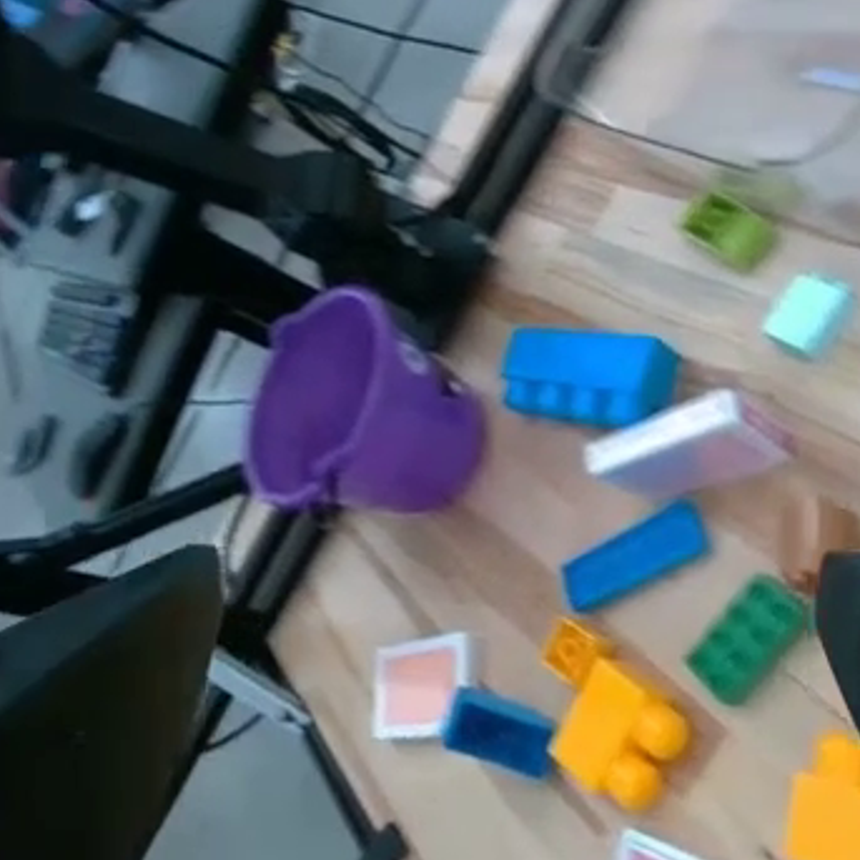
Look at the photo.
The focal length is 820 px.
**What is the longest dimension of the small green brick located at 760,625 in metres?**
0.065 metres

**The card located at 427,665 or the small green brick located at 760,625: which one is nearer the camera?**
The small green brick

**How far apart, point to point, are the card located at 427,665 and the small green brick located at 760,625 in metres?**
0.252 metres

